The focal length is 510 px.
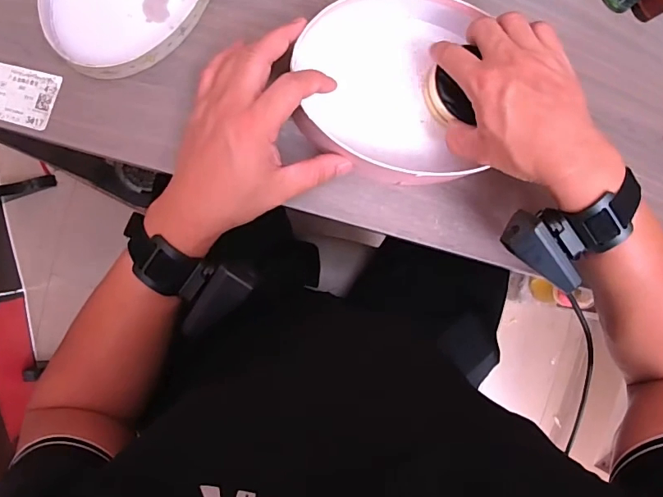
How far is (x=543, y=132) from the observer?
30.9cm

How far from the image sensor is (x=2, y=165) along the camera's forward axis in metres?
0.944

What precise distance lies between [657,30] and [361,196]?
424 millimetres

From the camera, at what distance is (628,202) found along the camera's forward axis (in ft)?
0.984

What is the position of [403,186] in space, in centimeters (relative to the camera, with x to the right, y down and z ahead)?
(5.9, -5.1, 41.0)

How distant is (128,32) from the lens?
14.76 inches

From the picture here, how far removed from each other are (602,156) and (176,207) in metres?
0.296

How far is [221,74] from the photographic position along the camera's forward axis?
351mm

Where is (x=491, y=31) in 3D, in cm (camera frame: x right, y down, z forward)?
(11.9, -15.9, 33.5)

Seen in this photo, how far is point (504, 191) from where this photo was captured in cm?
42.8

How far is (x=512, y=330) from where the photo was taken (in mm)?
1130

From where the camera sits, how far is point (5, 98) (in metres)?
0.359

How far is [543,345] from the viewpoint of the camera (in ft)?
3.674

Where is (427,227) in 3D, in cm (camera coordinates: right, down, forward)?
(8.0, -1.7, 41.9)

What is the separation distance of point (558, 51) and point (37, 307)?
3.598ft
